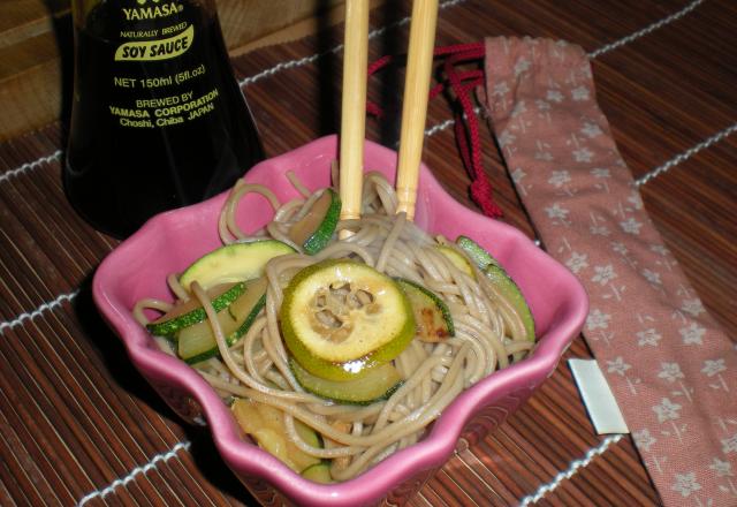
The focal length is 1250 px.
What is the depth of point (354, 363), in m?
0.308
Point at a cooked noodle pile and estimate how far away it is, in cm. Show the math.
Position in the image: (415, 363)
Edge pixels: (135, 311), (532, 346)
Size in the image = √((532 - 135)² + (346 - 311)²) = 399 px
Real size ≈ 10.5 cm
Depth = focal length × real size / size in the image = 1250 × 10.5 / 399 = 32.9 cm
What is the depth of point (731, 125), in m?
0.469
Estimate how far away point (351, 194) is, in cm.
34.9
